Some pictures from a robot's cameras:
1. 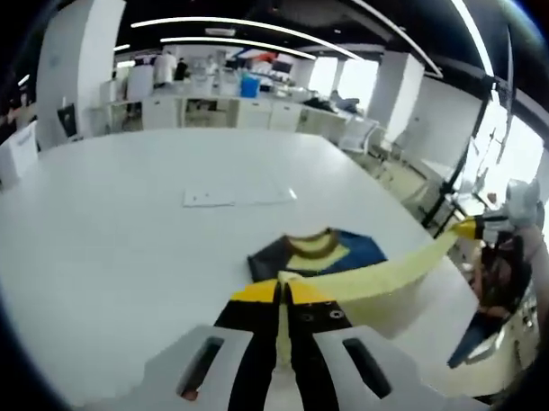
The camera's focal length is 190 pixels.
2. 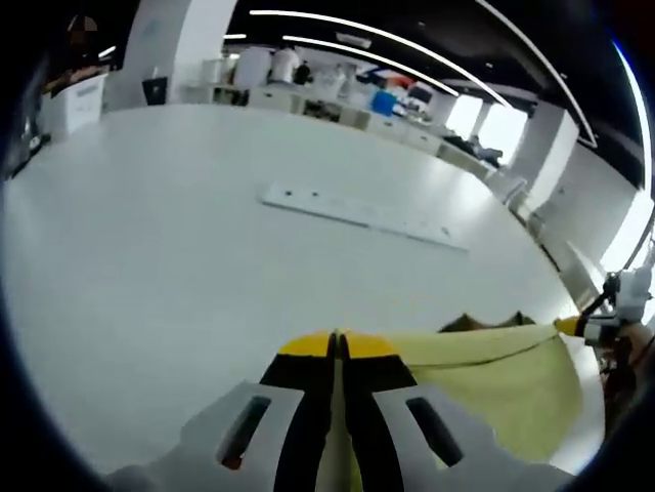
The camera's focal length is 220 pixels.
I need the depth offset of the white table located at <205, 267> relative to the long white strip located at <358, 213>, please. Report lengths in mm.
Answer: -113
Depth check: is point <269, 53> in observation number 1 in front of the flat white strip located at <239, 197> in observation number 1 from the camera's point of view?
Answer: no
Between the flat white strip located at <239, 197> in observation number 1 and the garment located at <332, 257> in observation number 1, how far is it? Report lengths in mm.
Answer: 266
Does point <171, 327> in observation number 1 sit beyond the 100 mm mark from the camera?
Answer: yes
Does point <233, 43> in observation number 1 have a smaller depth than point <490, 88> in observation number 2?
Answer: no
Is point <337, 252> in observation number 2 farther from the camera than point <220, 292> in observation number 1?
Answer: no
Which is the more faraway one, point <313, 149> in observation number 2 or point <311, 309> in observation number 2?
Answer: point <313, 149> in observation number 2
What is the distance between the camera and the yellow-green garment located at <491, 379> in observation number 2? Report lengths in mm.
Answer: 119
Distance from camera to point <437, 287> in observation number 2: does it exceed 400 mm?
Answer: no
